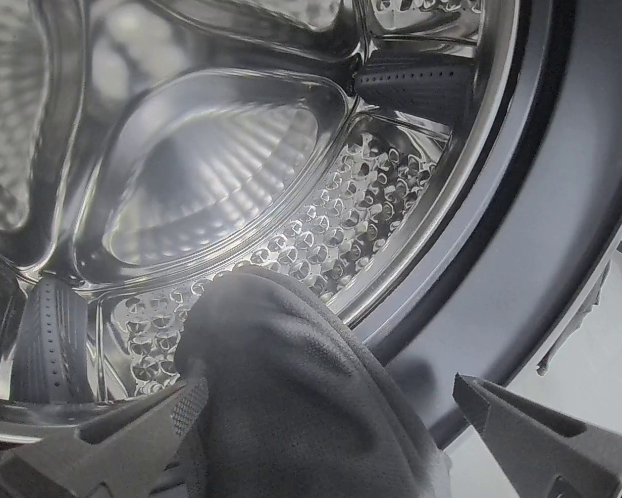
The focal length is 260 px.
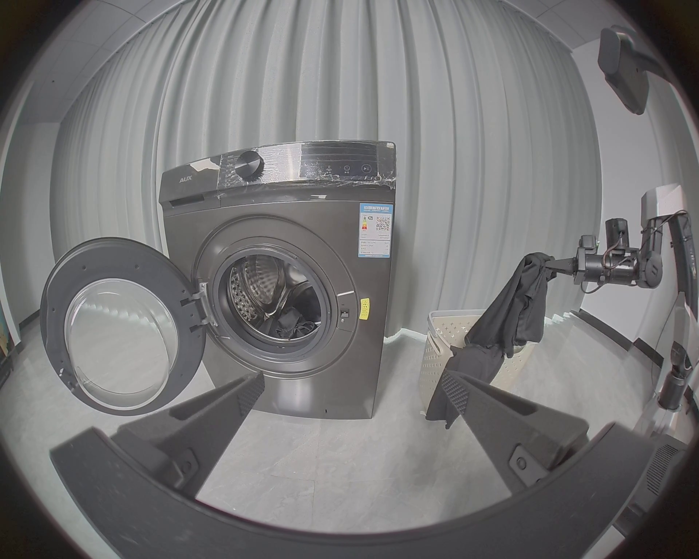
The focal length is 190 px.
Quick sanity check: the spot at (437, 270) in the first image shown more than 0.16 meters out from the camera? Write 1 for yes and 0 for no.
0

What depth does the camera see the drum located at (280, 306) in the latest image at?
0.763 meters

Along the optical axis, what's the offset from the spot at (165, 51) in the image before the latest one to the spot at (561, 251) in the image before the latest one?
-0.087 meters

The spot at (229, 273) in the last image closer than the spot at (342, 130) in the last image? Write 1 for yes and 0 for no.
1

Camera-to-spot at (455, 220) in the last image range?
0.925 meters

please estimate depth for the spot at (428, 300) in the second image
1.039 meters

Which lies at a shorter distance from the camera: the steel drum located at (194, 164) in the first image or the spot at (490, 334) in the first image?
The spot at (490, 334) in the first image

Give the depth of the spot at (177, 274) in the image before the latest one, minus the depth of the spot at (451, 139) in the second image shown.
-0.439 meters

